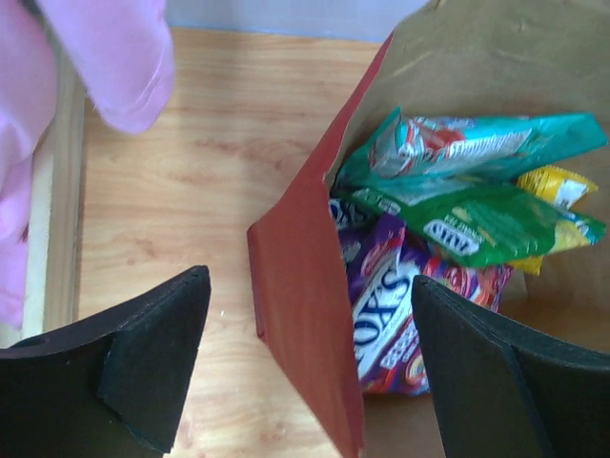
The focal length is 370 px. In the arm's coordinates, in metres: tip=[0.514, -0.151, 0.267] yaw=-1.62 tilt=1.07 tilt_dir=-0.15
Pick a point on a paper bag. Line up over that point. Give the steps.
Paper bag: pixel (464, 57)
Spot straight below the gripper: (269, 292)
Offset right in the image ≈ 0.094 m
Offset up in the image ≈ 0.132 m
Image right, in the arm's axes = (cos(yaw), sin(yaw)) = (cos(-1.62), sin(-1.62)) = (-0.049, -0.999)
Image up, in the arm's axes = (-sin(yaw), cos(yaw)) = (0.999, -0.049)
Move = offset right × image right + offset up × image up = 0.094 × (-0.049, -0.999) + 0.132 × (0.999, -0.049) = (0.127, -0.100) m
New position = tip + move = (0.514, -0.151) + (0.127, -0.100) = (0.641, -0.251) m
Length of the move = √(0.127² + (-0.100)²) = 0.162 m
Lined up to begin with (within 0.02 m)? 0.162 ≥ 0.02, so no
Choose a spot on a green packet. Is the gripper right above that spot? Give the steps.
Green packet: pixel (483, 223)
Spot straight below the gripper: (269, 292)
Offset right in the image ≈ 0.135 m
Offset up in the image ≈ 0.047 m
Image right, in the arm's axes = (cos(yaw), sin(yaw)) = (cos(-1.62), sin(-1.62)) = (-0.049, -0.999)
Image up, in the arm's axes = (-sin(yaw), cos(yaw)) = (0.999, -0.049)
Move = offset right × image right + offset up × image up = 0.135 × (-0.049, -0.999) + 0.047 × (0.999, -0.049) = (0.040, -0.137) m
New position = tip + move = (0.514, -0.151) + (0.040, -0.137) = (0.554, -0.288) m
Length of the move = √(0.040² + (-0.137)²) = 0.143 m
Lined up (within 0.02 m)? 0.143 ≥ 0.02, so no
